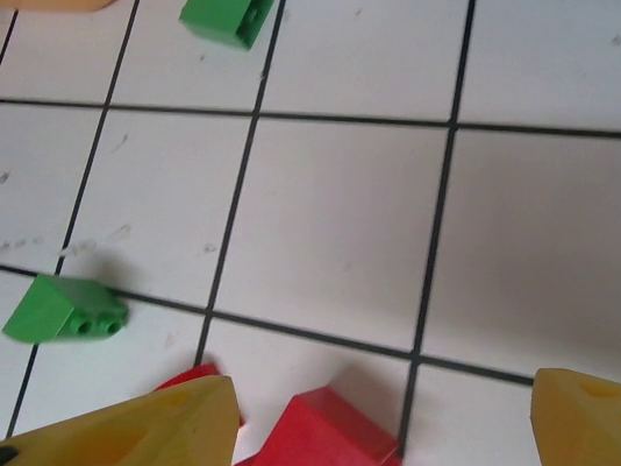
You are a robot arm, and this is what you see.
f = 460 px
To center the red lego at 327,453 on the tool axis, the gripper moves 1.7 cm left and 6.7 cm down.
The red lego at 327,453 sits 7.9 cm from the gripper's fingertips.
